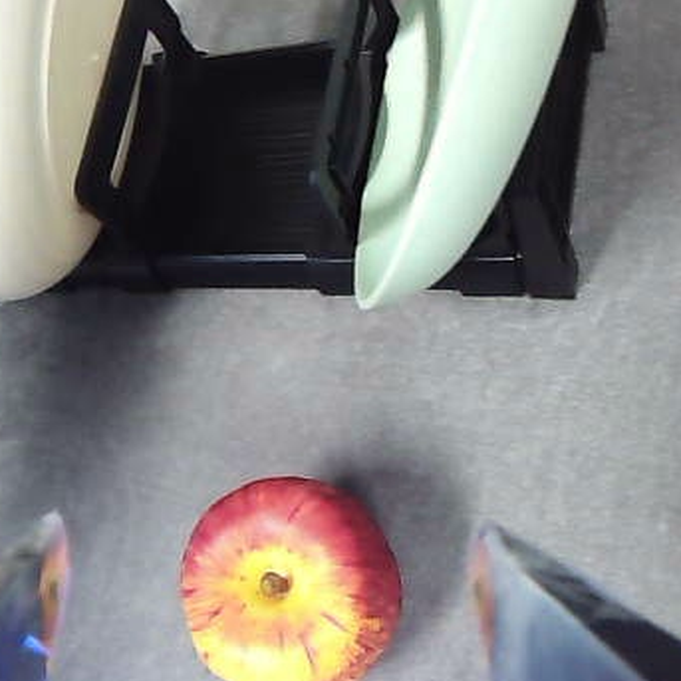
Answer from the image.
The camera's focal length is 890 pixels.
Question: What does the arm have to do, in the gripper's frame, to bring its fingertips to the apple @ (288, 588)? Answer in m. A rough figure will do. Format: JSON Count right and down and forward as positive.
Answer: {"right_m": 0.01, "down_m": 0.09, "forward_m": 0.12}

